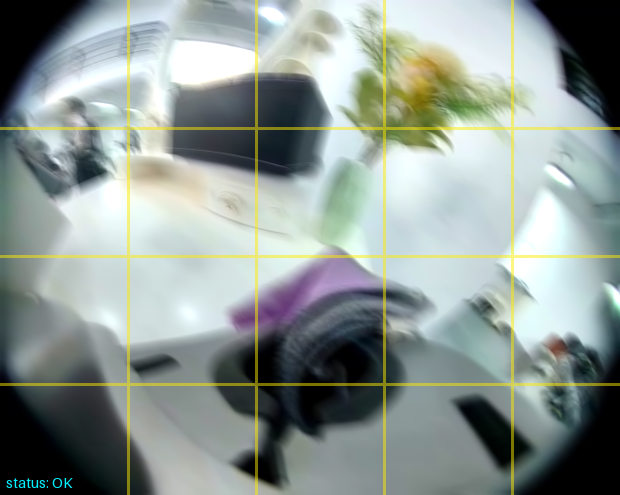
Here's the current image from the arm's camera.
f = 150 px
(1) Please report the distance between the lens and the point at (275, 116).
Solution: 4.1 inches
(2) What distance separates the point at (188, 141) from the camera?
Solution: 5.2 inches
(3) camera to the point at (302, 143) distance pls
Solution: 5.1 inches
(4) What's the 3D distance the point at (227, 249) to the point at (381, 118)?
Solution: 9.5 inches
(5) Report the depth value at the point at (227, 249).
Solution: 6.7 inches
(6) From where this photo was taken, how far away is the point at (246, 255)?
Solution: 6.7 inches
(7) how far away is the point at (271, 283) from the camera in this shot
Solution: 5.8 inches
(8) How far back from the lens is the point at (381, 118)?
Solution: 4.8 inches
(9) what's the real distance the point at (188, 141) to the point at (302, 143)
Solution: 6.0 inches
